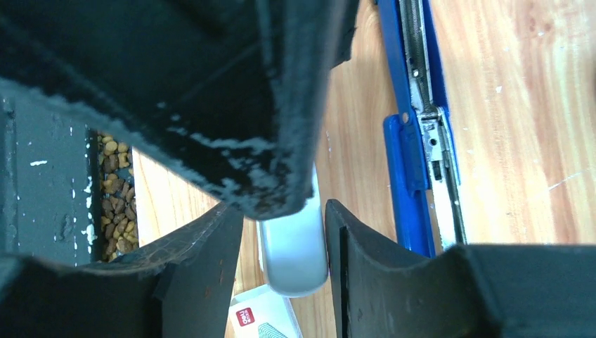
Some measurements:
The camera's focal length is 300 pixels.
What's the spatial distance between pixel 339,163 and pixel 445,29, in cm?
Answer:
11.6 cm
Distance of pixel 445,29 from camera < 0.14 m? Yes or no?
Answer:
no
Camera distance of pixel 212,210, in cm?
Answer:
12.4 cm
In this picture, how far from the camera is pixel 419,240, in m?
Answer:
0.173 m
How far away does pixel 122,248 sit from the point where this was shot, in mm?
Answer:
179 mm
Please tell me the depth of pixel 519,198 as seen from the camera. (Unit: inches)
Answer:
7.6 in
